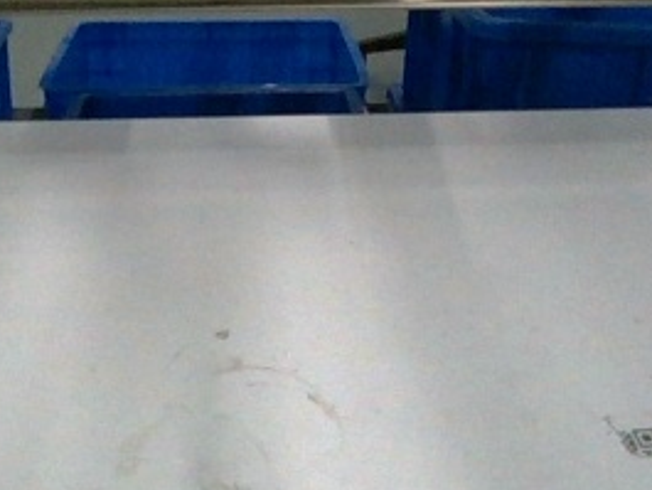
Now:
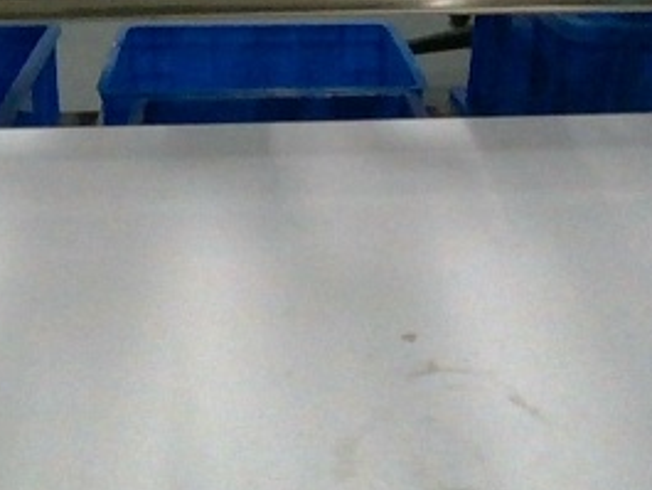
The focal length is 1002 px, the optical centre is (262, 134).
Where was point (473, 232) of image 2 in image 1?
[312, 229]
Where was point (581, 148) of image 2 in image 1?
[442, 146]
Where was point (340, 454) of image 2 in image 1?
[125, 450]
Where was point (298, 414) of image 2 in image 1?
[92, 410]
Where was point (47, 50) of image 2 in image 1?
out of view
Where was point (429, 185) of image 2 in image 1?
[279, 182]
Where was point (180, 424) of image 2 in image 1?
out of view
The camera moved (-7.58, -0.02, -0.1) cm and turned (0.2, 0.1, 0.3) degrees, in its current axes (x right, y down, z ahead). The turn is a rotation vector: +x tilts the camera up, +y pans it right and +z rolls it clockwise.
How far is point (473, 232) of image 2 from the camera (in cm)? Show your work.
Match in image 1: (312, 229)
Lens distortion: small
Corrected for the turn = (312, 229) rotated by (-0.2, -0.1, -0.3) degrees = (311, 232)
Disparity in x = 311 - 473 = -162 px
Pixels from centre = 311 - 262 = 49 px
Depth = (focal length * move right - pixels from centre * move ahead) / disparity = (1002 * (-7.58) - 49 * (-0.1)) / (-162) = (-7595.16 - (-4.9)) / (-162) = -7590.26 / (-162) = 46.9 cm
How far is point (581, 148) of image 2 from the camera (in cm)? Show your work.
Match in image 1: (442, 146)
Lens distortion: small
Corrected for the turn = (442, 146) rotated by (-0.2, -0.1, -0.3) degrees = (440, 149)
Disparity in x = 440 - 581 = -141 px
Pixels from centre = 440 - 262 = 178 px
Depth = (focal length * move right - pixels from centre * move ahead) / disparity = (1002 * (-7.58) - 178 * (-0.1)) / (-141) = (-7595.16 - (-17.8)) / (-141) = -7577.36 / (-141) = 53.7 cm
